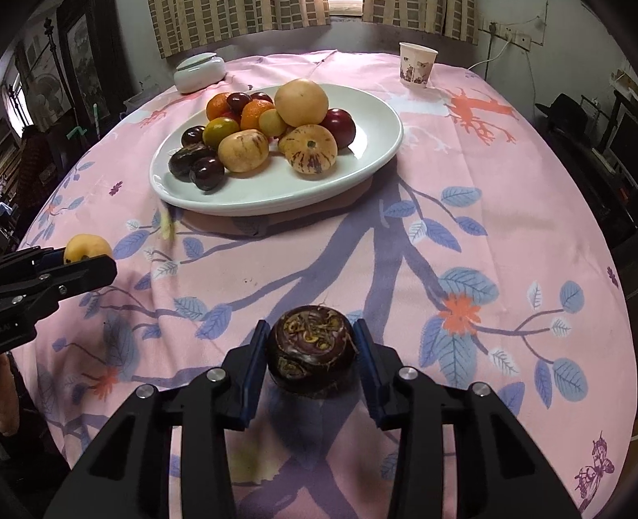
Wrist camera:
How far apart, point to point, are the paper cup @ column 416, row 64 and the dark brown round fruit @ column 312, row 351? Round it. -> 48cm
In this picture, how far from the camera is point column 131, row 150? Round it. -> 31cm
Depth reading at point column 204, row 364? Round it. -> 12cm
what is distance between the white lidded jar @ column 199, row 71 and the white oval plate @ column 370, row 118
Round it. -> 48cm
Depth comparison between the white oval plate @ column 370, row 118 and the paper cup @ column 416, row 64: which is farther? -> the paper cup
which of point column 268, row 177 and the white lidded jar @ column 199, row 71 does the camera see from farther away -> the white lidded jar @ column 199, row 71
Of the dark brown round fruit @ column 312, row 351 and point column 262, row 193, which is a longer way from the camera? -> point column 262, row 193
